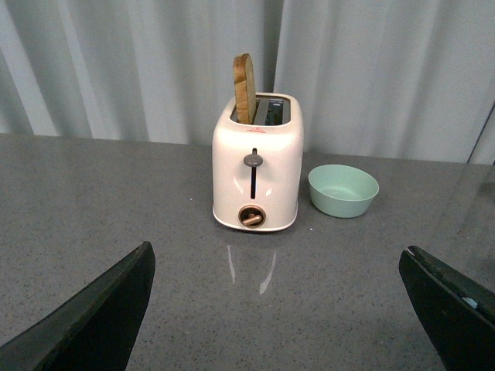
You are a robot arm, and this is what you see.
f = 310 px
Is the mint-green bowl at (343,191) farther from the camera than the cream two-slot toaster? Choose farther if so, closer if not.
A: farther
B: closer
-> A
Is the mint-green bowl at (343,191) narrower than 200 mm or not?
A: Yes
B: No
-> A
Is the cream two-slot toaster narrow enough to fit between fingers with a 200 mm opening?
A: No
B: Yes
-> B
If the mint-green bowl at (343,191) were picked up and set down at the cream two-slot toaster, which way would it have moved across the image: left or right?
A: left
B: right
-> A
